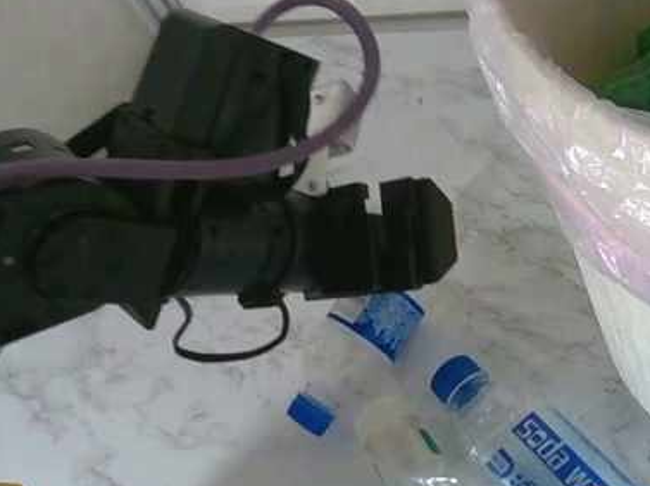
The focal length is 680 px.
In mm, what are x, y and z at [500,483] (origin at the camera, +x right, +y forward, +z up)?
(93, 358, -127)

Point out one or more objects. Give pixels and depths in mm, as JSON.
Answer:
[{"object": "bin", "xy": [611, 169], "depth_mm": 161}, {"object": "blue-label bottle", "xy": [380, 321], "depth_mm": 450}]

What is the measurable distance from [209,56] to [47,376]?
454 mm

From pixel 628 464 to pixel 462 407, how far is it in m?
0.097

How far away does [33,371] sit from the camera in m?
0.629

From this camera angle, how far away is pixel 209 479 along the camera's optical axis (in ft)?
1.609

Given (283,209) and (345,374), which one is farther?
(345,374)

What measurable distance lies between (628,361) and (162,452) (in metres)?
0.352

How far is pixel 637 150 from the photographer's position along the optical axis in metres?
0.154

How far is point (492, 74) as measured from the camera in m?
0.203

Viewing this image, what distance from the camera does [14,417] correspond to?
1.982 ft

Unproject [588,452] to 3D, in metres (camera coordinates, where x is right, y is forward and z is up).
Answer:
(0.136, 0.351, -0.108)

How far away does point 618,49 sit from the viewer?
32.1cm

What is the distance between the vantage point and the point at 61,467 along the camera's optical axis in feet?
1.806

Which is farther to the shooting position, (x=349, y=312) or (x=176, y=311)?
(x=176, y=311)

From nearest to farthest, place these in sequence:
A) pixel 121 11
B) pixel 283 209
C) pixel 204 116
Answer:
pixel 204 116 → pixel 283 209 → pixel 121 11

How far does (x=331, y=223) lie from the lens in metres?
0.368

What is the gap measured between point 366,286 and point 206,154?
127 millimetres
